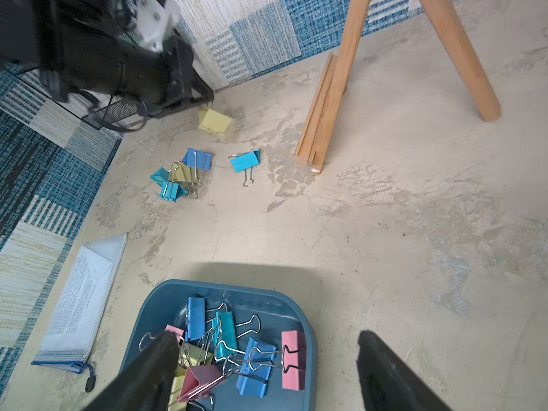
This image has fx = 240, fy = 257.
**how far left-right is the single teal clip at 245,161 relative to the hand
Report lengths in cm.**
Around 4.2 cm left.

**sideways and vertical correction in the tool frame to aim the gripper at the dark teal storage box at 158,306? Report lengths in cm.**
Move 15.7 cm left and 18.0 cm down.

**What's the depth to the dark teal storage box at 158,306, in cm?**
It's 34.4 cm away.

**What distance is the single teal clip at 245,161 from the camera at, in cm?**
Close to 44.1 cm.

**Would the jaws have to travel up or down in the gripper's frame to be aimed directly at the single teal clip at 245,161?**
It's down in the gripper's frame.

